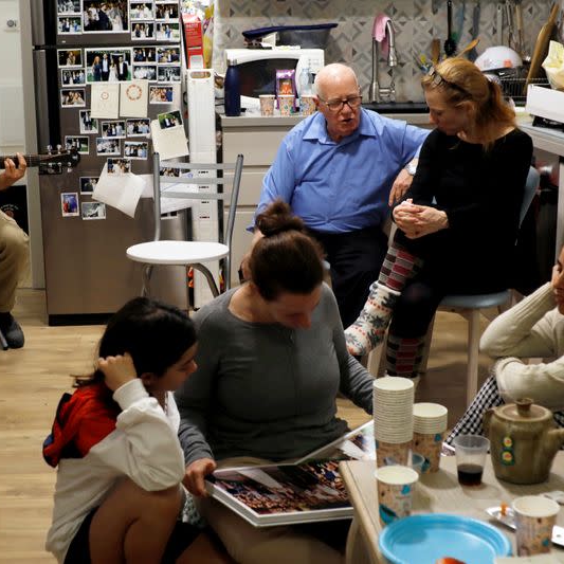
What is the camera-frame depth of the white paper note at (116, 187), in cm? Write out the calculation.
Edge pixels: (97, 180), (141, 197)
True size across the line of sight ≈ 20.8 cm
Apparent size = sqrt((141 - 97)^2 + (197 - 180)^2) = 47 px
Focal length ≈ 1020 px
Distance from the camera = focal length * true size / apparent size = 1020 * 20.8 / 47 = 451.4 cm
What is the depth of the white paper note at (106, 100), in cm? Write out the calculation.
Edge pixels: (104, 82), (104, 119)
True size across the line of sight ≈ 16.6 cm
Apparent size = 119 - 82 = 37 px
Distance from the camera = focal length * true size / apparent size = 1020 * 16.6 / 37 = 457.6 cm
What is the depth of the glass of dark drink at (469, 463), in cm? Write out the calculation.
Edge pixels: (471, 435), (471, 486)
True size across the line of sight ≈ 8.6 cm
Apparent size = 486 - 435 = 51 px
Distance from the camera = focal length * true size / apparent size = 1020 * 8.6 / 51 = 172.0 cm
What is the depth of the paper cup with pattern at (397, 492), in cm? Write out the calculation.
Edge pixels: (383, 465), (383, 526)
True size across the line of sight ≈ 9.5 cm
Apparent size = 526 - 465 = 61 px
Distance from the camera = focal length * true size / apparent size = 1020 * 9.5 / 61 = 158.9 cm
